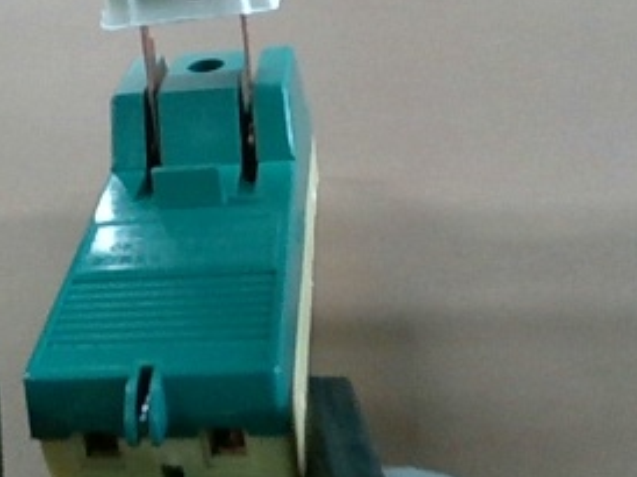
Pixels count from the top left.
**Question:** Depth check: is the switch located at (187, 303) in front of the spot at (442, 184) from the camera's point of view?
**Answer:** Yes.

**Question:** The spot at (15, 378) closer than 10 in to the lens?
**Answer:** Yes.

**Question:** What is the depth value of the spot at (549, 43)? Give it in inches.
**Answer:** About 13.3 in.

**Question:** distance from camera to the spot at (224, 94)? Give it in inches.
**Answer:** About 7.7 in.

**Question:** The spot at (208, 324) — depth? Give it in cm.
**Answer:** About 15.6 cm.

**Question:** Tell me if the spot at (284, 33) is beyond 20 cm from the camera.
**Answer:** Yes.

